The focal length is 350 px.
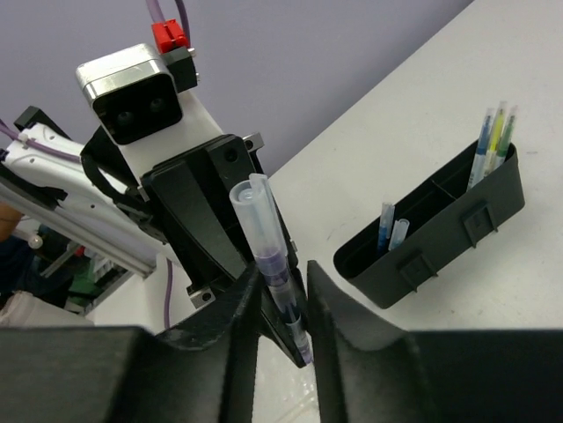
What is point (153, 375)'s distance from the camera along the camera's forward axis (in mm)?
31

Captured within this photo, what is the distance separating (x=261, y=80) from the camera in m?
0.71

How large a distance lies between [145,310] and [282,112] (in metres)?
0.53

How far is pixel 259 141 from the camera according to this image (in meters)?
0.21

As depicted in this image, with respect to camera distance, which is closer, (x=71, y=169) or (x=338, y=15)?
(x=71, y=169)

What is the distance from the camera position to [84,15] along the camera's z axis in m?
0.56

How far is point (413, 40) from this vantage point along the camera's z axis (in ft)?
2.53

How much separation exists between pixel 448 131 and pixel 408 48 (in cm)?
32.2

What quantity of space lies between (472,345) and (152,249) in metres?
0.90

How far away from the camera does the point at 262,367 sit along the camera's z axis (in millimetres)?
88

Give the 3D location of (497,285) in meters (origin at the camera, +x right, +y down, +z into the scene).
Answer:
(0.242, 0.080, 0.397)

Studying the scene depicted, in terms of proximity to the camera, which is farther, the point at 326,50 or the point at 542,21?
the point at 326,50

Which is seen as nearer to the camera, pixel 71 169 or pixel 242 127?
pixel 71 169

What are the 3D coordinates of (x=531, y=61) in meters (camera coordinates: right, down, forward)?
(0.390, -0.250, 0.548)

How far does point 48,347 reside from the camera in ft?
0.11

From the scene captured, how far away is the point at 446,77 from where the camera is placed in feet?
2.10

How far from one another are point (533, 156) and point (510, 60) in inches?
8.65
